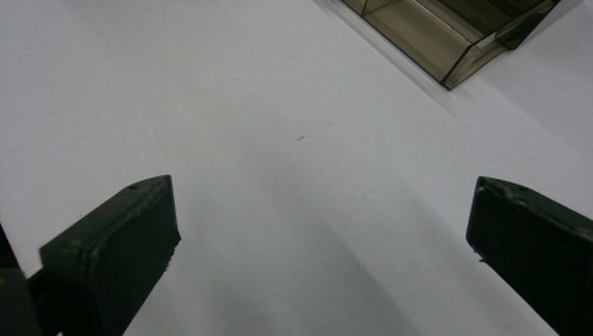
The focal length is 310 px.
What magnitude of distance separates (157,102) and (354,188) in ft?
0.344

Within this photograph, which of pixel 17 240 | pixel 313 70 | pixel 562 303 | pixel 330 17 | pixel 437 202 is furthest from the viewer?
pixel 330 17

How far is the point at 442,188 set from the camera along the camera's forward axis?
14.9 centimetres

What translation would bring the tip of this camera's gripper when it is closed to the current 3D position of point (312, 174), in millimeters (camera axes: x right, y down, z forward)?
(-1, -3, 30)

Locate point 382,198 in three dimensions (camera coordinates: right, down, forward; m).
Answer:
(0.040, 0.014, 0.142)

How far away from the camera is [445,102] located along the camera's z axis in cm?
17.8

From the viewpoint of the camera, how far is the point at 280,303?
0.114 meters

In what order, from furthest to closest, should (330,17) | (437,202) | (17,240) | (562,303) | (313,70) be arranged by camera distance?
(330,17) > (313,70) > (437,202) > (17,240) > (562,303)

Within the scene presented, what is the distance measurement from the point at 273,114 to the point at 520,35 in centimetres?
18.1

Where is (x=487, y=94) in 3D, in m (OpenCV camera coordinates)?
(0.119, -0.045, 0.187)

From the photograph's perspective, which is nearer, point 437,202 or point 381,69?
point 437,202

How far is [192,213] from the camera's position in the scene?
0.412 ft

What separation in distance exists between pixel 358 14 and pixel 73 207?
199 millimetres

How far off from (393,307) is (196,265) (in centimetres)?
7.8

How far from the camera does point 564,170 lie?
0.166 meters

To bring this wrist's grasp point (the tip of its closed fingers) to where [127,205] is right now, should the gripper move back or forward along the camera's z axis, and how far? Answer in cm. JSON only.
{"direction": "back", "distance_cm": 4.4}

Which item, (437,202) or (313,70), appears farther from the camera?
(313,70)

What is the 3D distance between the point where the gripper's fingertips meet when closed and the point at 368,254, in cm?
4.0

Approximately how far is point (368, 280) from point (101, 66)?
6.56 inches

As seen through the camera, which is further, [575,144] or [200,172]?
[575,144]

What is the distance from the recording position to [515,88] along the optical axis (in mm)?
193

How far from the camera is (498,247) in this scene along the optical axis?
0.078 meters

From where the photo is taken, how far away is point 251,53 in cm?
17.6

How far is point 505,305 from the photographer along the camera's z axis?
12.5 cm

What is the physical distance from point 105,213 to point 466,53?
0.591 ft

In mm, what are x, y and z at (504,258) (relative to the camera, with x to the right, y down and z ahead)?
(53, 23, 77)

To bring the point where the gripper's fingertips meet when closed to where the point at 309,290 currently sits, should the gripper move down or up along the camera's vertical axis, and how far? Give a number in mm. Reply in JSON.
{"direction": "down", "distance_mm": 41}
